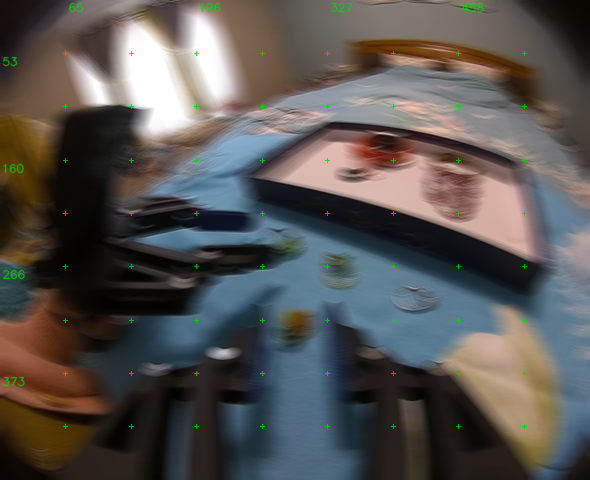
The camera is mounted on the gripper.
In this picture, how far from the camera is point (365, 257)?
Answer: around 16 cm
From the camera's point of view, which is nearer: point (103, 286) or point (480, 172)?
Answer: point (103, 286)
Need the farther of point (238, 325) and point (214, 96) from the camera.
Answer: point (214, 96)
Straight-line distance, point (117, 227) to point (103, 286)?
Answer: around 6 cm
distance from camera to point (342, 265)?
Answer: around 16 cm
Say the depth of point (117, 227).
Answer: around 12 cm
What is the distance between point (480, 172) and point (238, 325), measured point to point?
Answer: around 32 cm
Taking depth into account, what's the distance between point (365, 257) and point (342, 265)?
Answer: around 2 cm
